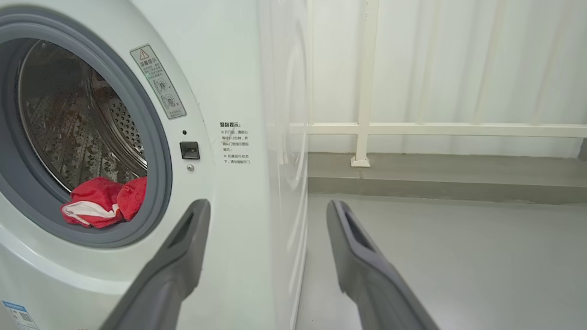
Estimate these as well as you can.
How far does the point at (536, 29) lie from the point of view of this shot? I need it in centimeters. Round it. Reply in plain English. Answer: Looks like 101 cm.
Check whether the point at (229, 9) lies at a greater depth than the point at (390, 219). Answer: no
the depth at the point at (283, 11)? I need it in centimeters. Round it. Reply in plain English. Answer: Close to 33 cm.
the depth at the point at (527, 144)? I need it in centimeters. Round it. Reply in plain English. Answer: Around 121 cm.
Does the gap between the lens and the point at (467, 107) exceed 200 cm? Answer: no
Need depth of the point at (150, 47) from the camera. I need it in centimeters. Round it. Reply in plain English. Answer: It's roughly 29 cm from the lens.
